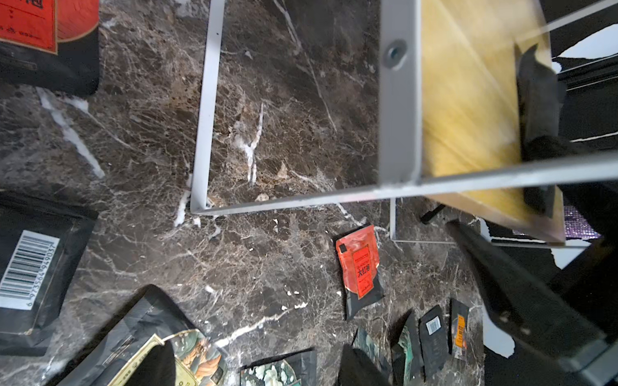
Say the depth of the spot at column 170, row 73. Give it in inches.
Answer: About 7.5 in.
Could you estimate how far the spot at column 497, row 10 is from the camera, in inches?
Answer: About 6.2 in.
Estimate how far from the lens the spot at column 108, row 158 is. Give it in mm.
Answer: About 155 mm.
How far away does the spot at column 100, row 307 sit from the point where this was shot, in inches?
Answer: About 5.7 in.
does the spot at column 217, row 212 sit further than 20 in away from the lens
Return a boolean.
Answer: False
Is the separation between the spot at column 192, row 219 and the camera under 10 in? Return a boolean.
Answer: True
